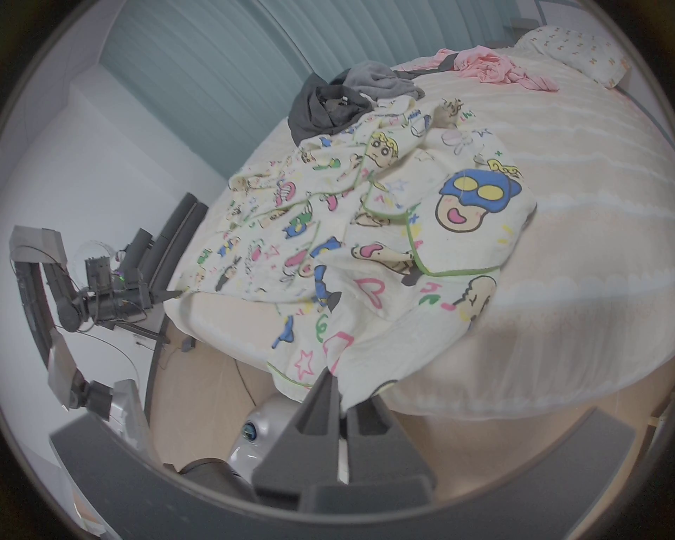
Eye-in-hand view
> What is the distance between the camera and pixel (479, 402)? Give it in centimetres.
Looks like 8.2cm.
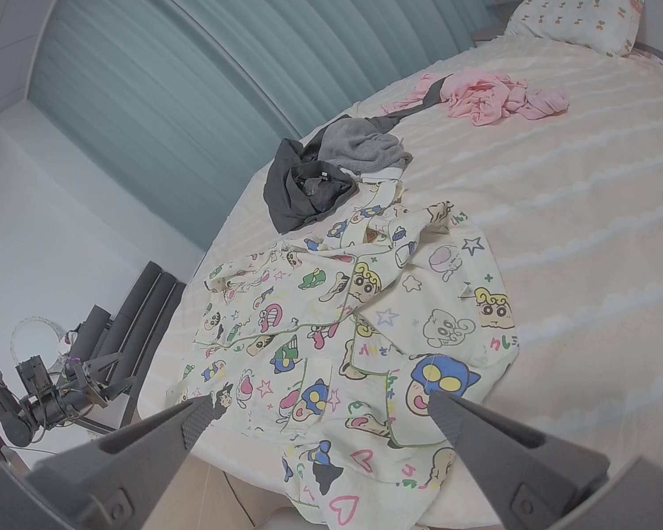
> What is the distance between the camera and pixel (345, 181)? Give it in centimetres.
Looks like 47.0cm.
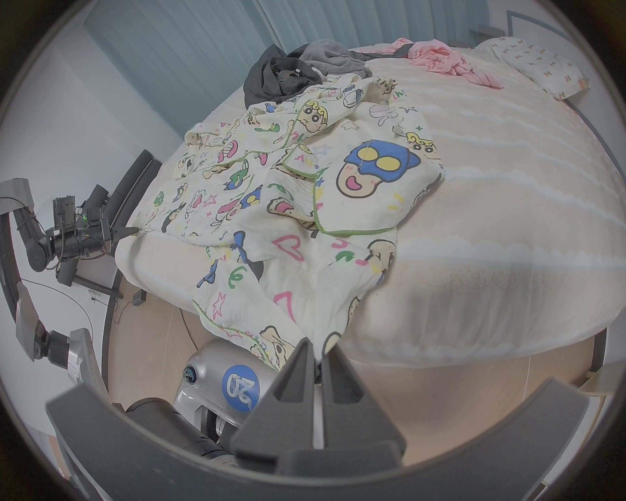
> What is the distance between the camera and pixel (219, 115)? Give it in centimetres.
Looks like 55.0cm.
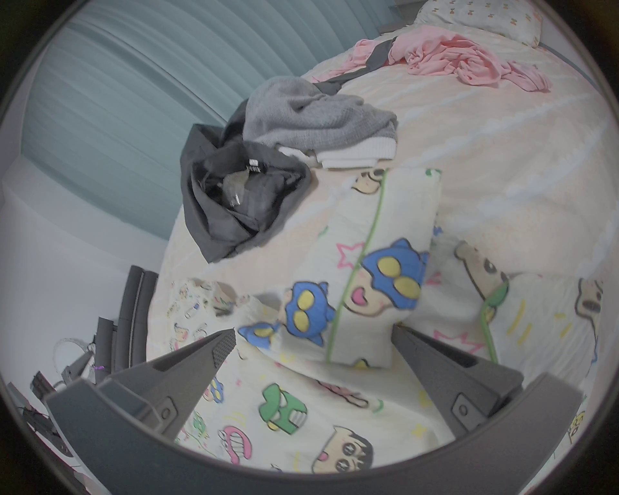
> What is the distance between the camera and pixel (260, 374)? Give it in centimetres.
Looks like 12.1cm.
